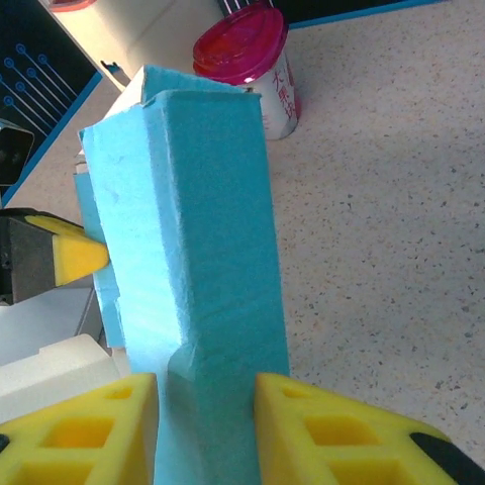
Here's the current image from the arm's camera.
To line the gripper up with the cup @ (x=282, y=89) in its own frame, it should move 77 mm to the right and 40 mm up.
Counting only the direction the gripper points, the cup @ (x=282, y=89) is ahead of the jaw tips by 341 mm.
